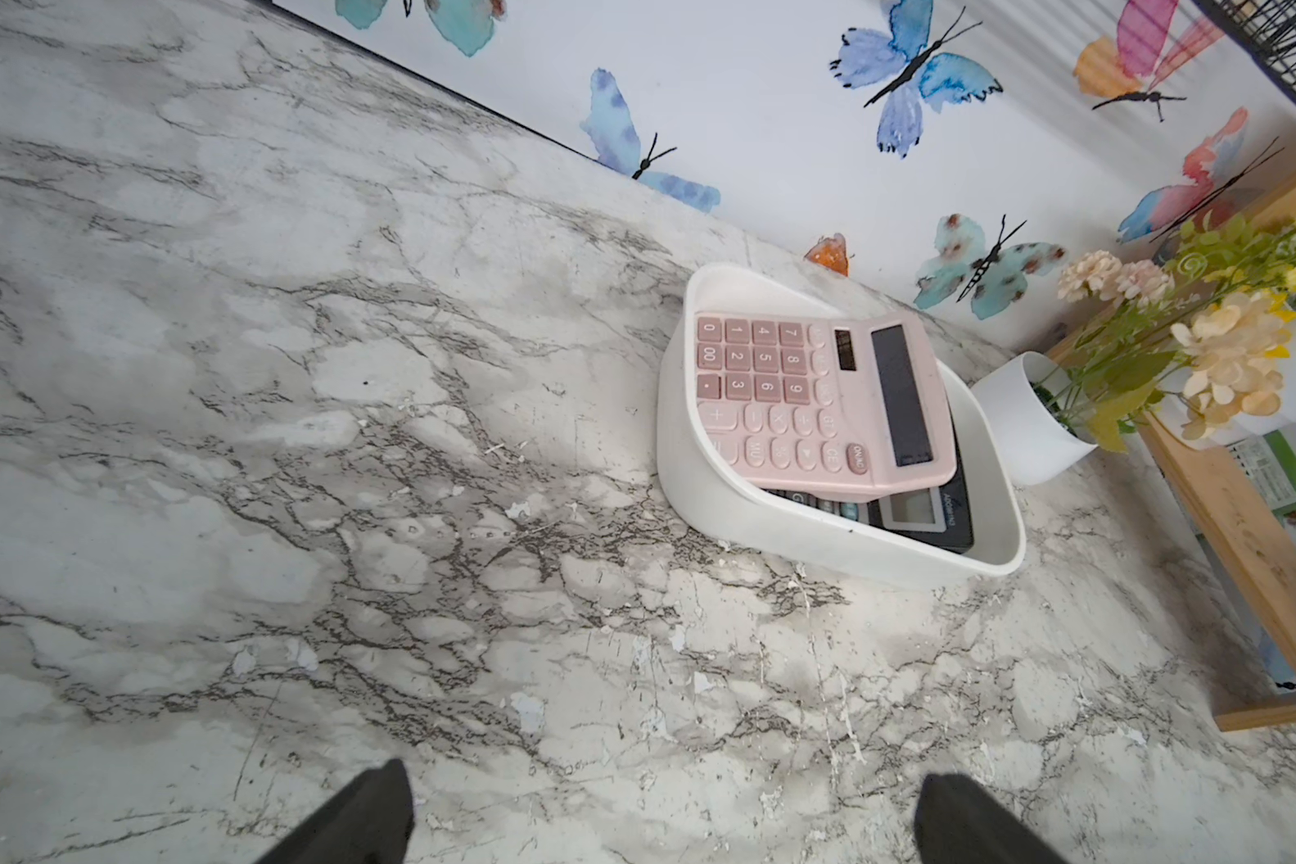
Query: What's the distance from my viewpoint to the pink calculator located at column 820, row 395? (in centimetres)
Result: ~29.6 centimetres
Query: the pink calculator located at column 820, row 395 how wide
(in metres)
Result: ~0.128 metres
